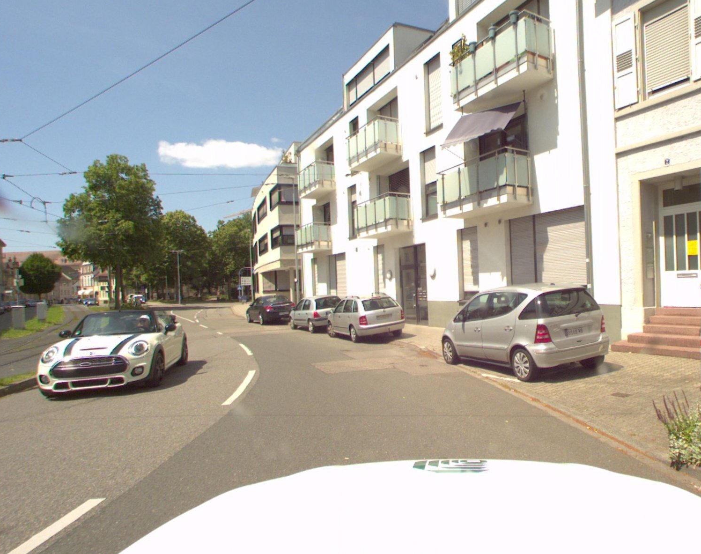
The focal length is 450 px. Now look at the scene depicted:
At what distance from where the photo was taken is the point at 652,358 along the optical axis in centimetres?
742

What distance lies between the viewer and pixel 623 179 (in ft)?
29.9

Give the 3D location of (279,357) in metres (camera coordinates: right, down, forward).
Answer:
(-1.65, 1.97, 11.89)

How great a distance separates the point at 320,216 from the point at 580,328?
22474mm

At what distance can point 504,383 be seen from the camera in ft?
22.8

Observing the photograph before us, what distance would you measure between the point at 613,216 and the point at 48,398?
36.9 feet

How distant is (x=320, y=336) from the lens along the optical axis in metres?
17.1

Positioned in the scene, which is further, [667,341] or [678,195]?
[678,195]

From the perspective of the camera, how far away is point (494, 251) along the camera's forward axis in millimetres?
13111

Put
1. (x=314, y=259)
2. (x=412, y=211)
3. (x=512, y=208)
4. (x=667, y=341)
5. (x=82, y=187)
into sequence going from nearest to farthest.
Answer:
1. (x=667, y=341)
2. (x=512, y=208)
3. (x=412, y=211)
4. (x=314, y=259)
5. (x=82, y=187)

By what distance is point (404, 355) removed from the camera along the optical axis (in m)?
11.0

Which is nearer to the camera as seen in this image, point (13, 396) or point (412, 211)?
point (13, 396)

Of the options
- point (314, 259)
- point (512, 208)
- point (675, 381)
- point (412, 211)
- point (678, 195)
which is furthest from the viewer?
point (314, 259)

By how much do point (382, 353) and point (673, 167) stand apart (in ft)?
25.6

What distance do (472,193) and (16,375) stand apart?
11.3m

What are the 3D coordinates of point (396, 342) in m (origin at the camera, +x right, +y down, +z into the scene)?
(1.45, 1.95, 13.62)

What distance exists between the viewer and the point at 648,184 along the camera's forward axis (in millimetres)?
8953

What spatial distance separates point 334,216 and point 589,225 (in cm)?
1637

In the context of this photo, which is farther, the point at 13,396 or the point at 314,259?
the point at 314,259

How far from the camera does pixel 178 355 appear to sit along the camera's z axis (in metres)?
11.0

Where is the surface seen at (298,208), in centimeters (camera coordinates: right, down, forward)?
(-357, -506, 3564)

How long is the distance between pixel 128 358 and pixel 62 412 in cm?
144

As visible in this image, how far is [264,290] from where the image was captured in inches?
1772
